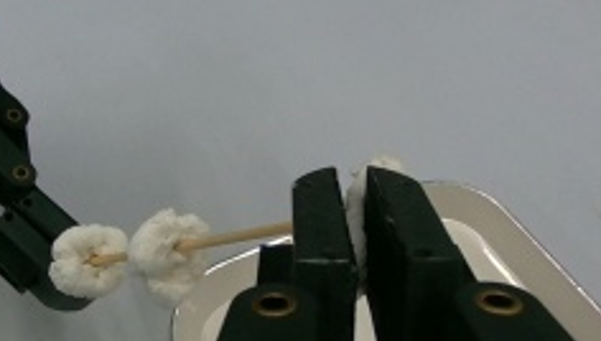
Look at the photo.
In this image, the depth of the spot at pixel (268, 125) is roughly 30.8 cm.
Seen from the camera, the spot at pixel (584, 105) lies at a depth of 31.3 cm.
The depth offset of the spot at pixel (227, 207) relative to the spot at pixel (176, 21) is -11.4 cm.
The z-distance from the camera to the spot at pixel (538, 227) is 25.5 cm.
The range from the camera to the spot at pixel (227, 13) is 38.8 cm.
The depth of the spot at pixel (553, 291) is 21.8 cm.
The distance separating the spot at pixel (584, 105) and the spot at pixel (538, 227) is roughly 10.0 cm.
